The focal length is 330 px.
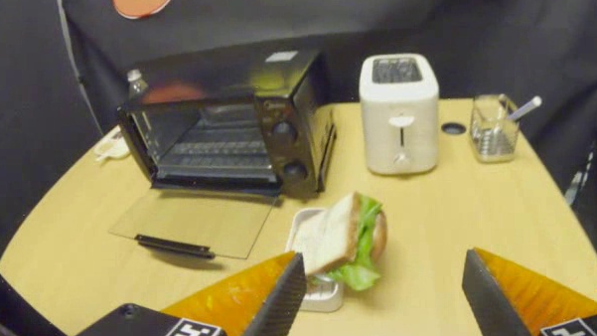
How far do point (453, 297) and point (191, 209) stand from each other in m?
0.42

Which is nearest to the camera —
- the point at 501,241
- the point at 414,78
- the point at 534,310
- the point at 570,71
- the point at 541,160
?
the point at 534,310

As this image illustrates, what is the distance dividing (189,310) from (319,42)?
761 mm

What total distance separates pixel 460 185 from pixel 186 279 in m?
0.44

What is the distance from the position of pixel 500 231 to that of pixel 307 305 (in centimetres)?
26.9

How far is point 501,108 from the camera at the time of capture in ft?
1.49

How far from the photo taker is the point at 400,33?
26.29 inches

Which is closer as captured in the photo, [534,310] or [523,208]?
[534,310]

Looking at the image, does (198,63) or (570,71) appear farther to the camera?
(198,63)

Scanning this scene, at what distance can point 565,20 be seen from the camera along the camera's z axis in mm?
497

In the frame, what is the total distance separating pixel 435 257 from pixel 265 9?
0.74 metres

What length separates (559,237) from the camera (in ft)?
1.02

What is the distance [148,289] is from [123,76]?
2.777 feet

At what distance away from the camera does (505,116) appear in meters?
0.46

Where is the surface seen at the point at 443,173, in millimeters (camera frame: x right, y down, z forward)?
(233, 14, 478)

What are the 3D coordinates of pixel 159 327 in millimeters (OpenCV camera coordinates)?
(-48, 58, 82)

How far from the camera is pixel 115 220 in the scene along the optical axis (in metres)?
0.54

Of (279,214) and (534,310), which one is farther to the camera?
(279,214)

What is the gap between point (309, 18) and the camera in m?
0.71

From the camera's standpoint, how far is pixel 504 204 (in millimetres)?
389

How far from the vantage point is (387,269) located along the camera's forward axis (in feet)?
1.17

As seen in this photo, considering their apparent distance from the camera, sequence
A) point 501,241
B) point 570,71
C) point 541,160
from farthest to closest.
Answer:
1. point 541,160
2. point 570,71
3. point 501,241

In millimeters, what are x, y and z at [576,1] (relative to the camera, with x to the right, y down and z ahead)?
(669, -464, 451)
